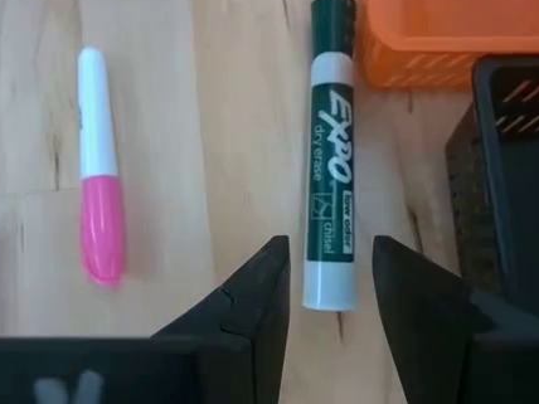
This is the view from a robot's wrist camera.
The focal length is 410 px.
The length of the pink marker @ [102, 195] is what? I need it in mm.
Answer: 87mm
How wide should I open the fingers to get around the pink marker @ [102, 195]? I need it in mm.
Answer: 12mm
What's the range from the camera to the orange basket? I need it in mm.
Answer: 175mm
